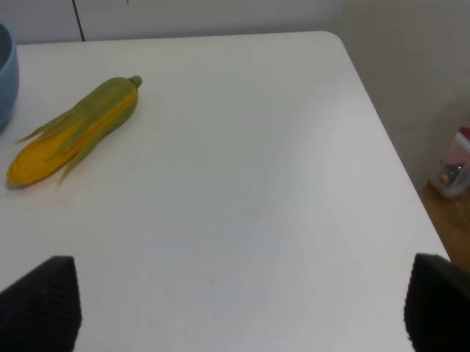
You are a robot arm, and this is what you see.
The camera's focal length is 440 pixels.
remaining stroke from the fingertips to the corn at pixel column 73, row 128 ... 372 millimeters
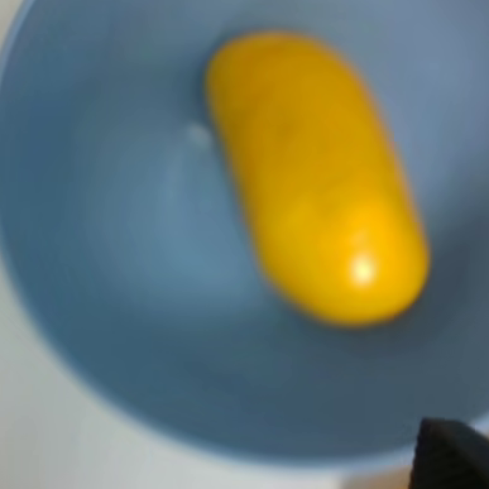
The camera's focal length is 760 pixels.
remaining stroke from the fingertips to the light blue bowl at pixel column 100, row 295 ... 152 millimeters
